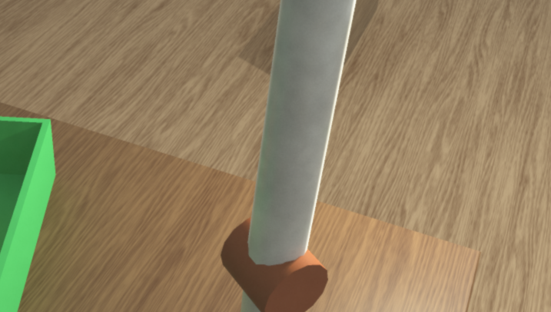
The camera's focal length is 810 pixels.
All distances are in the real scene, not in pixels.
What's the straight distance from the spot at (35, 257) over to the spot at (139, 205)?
12.3 cm
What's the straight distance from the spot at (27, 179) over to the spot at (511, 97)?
202.2 cm
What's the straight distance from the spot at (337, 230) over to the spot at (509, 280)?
117.3 cm
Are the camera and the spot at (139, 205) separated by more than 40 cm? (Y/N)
Y
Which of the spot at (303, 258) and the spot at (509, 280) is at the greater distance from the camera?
the spot at (509, 280)
